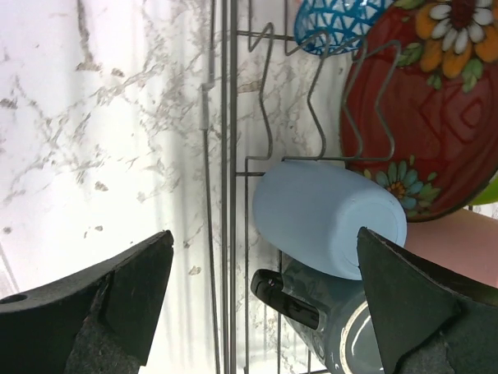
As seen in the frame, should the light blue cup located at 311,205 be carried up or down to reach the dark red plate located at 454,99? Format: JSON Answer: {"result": "up"}
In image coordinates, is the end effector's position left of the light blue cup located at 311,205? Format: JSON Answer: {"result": true}
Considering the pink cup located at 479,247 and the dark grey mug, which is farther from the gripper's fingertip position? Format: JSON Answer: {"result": "pink cup"}
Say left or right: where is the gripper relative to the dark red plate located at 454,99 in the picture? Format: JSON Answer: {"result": "left"}
